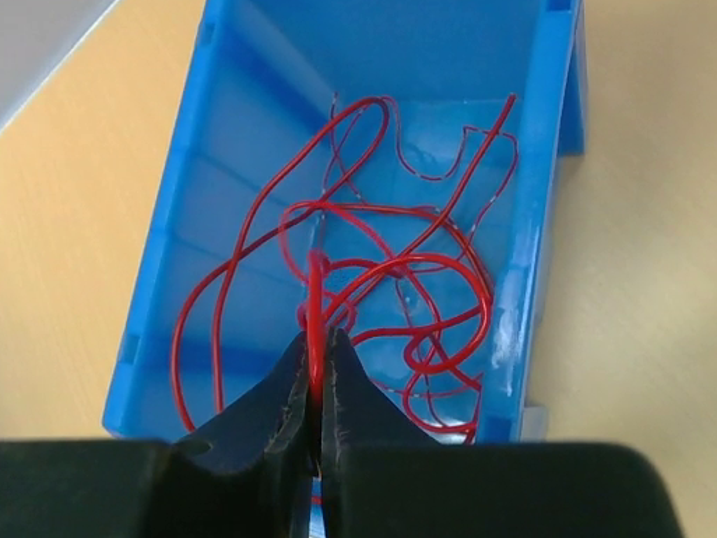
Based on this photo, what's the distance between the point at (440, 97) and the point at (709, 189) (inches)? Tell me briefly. The distance separating the point at (440, 97) and the point at (709, 189) is roughly 5.2 in.
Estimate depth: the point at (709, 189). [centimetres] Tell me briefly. Relative to the camera, the point at (709, 189) sits at a depth of 24.9 cm.
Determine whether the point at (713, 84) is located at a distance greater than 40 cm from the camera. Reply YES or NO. NO.
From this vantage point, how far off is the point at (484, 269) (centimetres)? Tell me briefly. The distance from the camera to the point at (484, 269) is 27.2 cm.
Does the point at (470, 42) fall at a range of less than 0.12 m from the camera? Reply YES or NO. NO.
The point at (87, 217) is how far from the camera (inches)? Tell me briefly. From where the picture was taken, the point at (87, 217) is about 15.9 in away.
